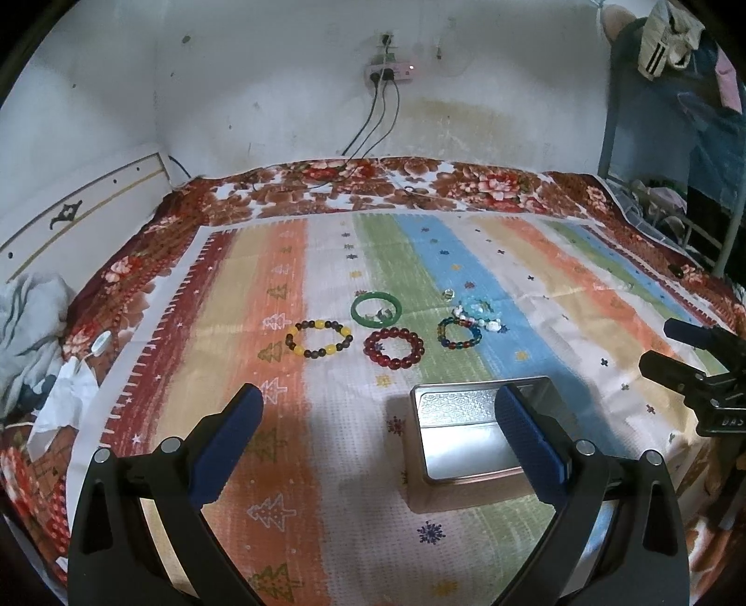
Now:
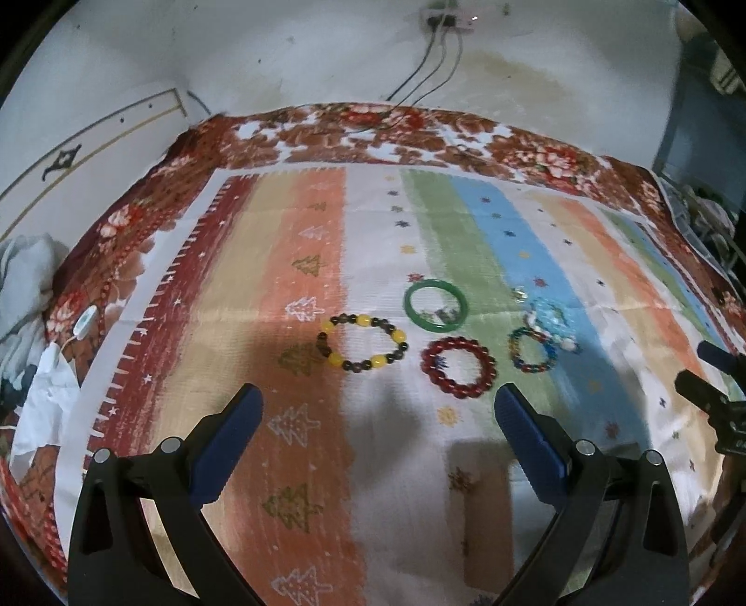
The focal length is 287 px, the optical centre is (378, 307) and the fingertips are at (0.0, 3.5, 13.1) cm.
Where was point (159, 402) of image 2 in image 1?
[167, 390]
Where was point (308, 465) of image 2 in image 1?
[277, 415]
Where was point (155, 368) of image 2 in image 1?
[164, 369]
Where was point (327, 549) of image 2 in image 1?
[290, 477]
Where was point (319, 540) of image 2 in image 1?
[284, 469]
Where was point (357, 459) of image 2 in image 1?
[313, 409]
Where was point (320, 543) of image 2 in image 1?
[285, 471]
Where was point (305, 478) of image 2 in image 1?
[275, 424]
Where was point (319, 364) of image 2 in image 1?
[286, 354]
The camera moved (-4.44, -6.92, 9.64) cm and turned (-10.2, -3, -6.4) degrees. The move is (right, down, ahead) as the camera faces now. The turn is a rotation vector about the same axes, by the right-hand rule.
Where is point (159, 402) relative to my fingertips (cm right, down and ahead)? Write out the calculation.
Same point in image 1: (167, 390)
Lens distortion: too large to triangulate
Estimated depth ≈ 20.6 cm
Right of the camera ≈ -21.1 cm
Down from the camera ≈ 9.2 cm
From the fingertips = (right, down, depth) − fingertips = (-21.1, 9.2, 20.6) − (0.0, 3.5, 13.1) = (-21.1, 5.7, 7.5) cm
Between the fingers? no
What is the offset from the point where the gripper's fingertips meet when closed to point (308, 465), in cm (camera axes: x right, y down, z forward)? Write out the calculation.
Same point in image 1: (277, 415)
Lens distortion: too large to triangulate
Estimated depth ≈ 19.3 cm
Right of the camera ≈ -5.3 cm
Down from the camera ≈ 12.2 cm
From the fingertips = (right, down, depth) − fingertips = (-5.3, 12.2, 19.3) − (0.0, 3.5, 13.1) = (-5.3, 8.7, 6.2) cm
Between the fingers? no
